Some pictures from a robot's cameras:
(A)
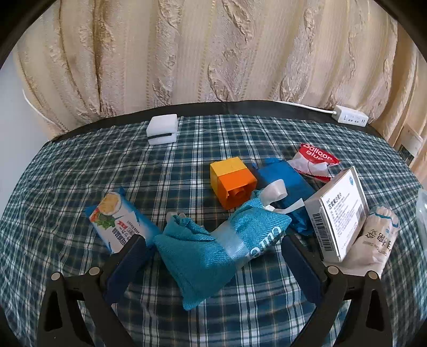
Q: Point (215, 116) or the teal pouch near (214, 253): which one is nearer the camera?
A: The teal pouch near (214, 253)
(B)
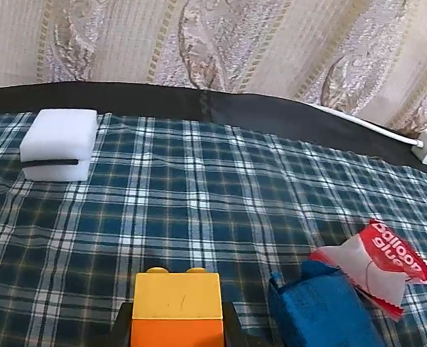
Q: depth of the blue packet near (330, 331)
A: 11.6 centimeters
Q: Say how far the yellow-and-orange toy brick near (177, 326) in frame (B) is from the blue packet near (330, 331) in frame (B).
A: 7.2 centimeters
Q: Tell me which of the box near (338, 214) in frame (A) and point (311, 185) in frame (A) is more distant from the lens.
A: Point (311, 185) in frame (A)
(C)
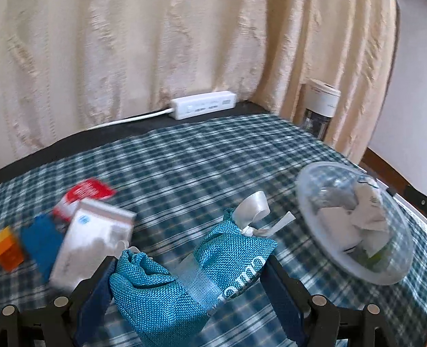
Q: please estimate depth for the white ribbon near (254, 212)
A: 11.2 centimeters
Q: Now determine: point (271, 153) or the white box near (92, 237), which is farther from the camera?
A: Point (271, 153)
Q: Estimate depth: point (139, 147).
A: 36.2 centimeters
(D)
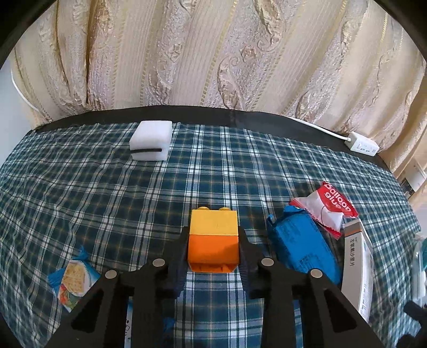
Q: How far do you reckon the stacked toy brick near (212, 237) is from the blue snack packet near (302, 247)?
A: 7.5 centimeters
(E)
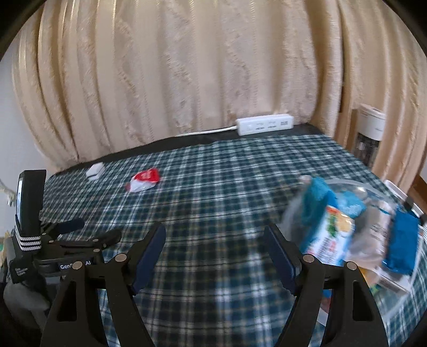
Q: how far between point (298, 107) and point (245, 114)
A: 18.6 centimeters
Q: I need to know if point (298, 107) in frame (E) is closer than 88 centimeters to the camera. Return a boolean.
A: True
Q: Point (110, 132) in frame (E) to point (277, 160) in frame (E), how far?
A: 52.0 centimeters
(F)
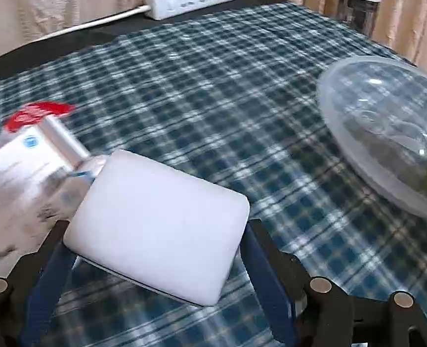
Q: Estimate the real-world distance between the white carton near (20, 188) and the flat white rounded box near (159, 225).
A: 13.9 centimeters
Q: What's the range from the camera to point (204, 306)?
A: 10.1 centimeters
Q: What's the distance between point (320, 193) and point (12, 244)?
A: 22.5 centimeters
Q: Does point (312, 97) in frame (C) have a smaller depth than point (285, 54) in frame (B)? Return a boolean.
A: False
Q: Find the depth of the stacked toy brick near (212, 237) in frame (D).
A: 10.0 centimeters
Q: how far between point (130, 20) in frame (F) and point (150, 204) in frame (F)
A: 43.7 centimeters
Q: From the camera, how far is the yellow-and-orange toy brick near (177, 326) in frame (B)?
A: 9.2 centimeters
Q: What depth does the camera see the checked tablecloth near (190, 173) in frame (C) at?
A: 31.2 centimeters
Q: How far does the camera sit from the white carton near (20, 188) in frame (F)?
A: 18.3 centimeters
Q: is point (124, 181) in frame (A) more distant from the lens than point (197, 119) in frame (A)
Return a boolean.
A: False
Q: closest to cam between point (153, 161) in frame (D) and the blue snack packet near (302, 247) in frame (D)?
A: The blue snack packet near (302, 247) in frame (D)
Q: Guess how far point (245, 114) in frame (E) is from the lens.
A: 46.9 centimeters
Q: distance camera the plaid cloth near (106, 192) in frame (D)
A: 14.6 centimeters
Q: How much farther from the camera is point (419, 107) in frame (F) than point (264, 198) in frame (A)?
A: 19.1 centimeters
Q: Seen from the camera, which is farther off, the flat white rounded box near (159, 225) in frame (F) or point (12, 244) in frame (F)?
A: Point (12, 244) in frame (F)
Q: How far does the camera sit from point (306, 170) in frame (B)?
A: 25.8 centimeters
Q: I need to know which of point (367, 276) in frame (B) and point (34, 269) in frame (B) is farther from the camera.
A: Point (367, 276) in frame (B)
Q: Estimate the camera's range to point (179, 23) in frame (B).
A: 27.7 centimeters
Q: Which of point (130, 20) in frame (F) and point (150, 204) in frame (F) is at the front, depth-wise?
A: Point (150, 204) in frame (F)
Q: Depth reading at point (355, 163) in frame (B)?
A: 29.7 centimeters
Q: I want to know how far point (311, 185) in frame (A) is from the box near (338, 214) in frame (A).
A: 8.1 centimeters
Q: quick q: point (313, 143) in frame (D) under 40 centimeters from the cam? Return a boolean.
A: True
